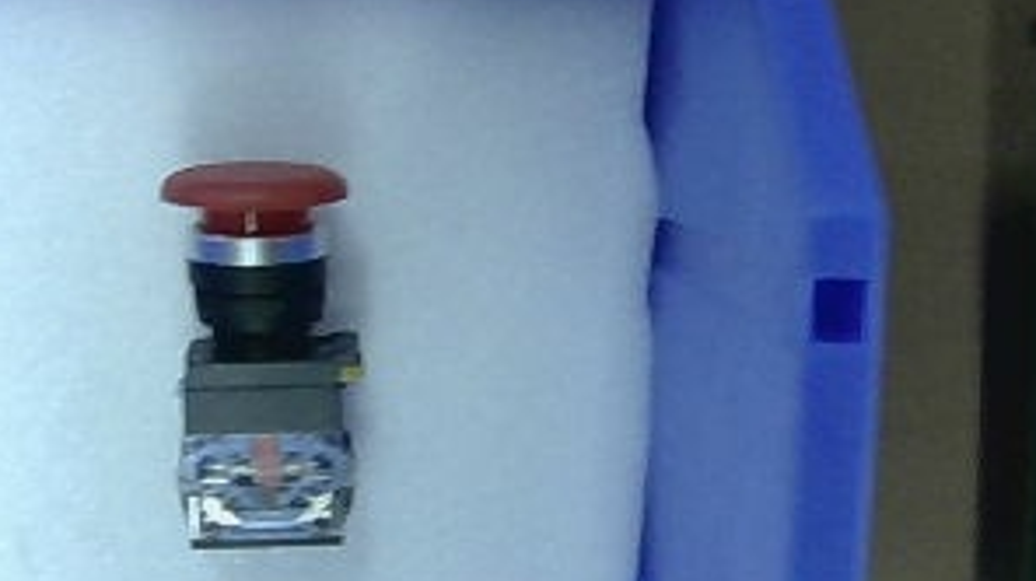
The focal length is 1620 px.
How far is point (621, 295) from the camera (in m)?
0.35
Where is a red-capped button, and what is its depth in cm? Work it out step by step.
Position in the image: (243, 197)
Edges: (166, 199), (334, 199)
Size in the image = 334 - 166 = 168 px
Real size ≈ 3.5 cm
Distance = focal length * real size / size in the image = 1620 * 3.5 / 168 = 33.8 cm
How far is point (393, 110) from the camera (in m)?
0.35
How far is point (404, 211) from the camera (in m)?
0.35
